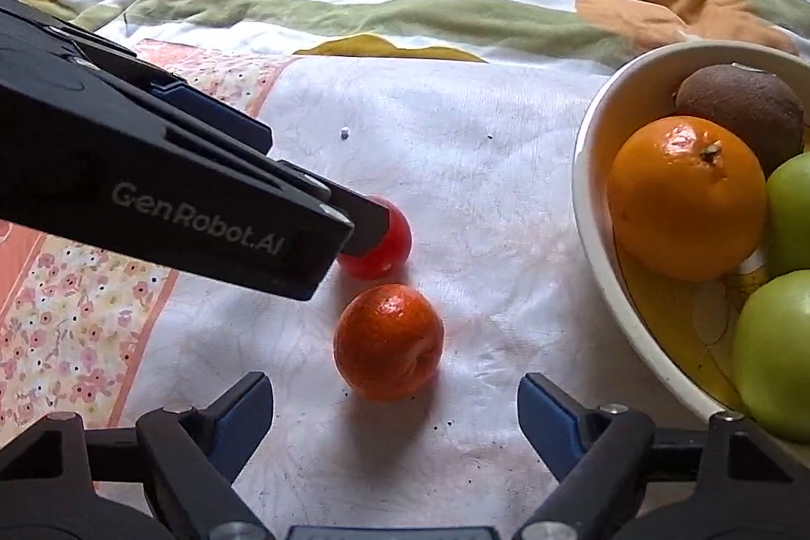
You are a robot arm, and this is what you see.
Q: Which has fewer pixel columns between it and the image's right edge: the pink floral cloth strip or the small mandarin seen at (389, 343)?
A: The small mandarin
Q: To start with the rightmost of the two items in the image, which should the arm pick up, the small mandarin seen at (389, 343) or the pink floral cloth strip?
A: The small mandarin
